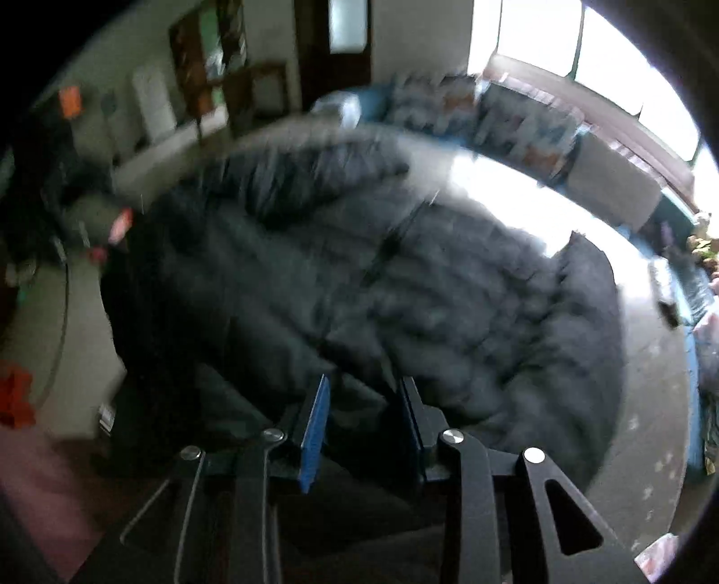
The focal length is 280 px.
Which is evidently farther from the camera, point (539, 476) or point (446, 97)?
point (446, 97)

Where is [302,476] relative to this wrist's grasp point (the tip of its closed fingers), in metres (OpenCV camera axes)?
(-0.017, 0.010, -0.065)

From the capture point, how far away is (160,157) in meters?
2.143

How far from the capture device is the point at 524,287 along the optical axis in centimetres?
30.9

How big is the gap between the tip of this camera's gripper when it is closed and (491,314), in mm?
213

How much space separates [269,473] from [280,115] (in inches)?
118.88

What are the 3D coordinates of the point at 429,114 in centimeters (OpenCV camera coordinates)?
(47.2, -128.8, 147.8)

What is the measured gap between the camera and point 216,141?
7.157ft

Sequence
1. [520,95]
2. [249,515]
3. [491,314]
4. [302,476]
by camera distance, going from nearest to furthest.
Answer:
[249,515] < [302,476] < [491,314] < [520,95]

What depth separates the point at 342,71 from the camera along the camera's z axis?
1.705 meters

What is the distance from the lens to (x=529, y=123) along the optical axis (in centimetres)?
113.7

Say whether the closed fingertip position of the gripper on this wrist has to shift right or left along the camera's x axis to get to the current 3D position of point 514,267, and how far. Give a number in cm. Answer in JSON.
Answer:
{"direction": "right", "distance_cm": 21.1}

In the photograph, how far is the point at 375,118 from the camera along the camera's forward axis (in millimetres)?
1654

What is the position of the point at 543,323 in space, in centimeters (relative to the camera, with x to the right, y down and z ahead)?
(21.8, 2.1, 27.3)

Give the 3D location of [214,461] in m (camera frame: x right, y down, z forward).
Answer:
(-0.043, 0.046, 0.064)

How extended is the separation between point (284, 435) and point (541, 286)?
36.2 cm

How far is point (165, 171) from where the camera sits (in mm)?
1870

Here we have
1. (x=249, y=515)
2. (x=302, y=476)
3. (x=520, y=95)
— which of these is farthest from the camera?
(x=520, y=95)

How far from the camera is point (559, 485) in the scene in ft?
0.154

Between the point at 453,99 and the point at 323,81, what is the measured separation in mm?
1252

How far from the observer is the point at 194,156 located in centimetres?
199.2

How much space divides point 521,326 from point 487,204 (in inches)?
11.25

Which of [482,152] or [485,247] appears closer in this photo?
[485,247]

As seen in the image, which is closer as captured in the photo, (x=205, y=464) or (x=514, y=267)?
(x=205, y=464)

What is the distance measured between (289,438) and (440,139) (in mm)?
1880

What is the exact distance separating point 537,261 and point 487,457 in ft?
1.215

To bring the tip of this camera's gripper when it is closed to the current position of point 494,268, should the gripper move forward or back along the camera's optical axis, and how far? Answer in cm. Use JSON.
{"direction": "forward", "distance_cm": 19.8}
